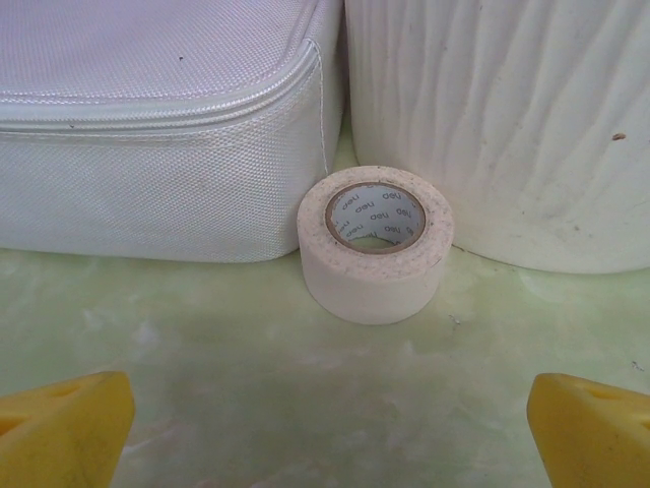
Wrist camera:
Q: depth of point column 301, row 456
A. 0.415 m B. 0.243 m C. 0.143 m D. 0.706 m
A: C.
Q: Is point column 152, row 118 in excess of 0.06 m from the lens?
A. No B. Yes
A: B.
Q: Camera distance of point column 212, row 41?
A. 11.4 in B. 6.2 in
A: B.
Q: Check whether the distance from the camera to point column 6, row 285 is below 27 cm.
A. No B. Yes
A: B.
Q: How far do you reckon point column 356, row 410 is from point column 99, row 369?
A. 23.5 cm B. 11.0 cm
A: B.
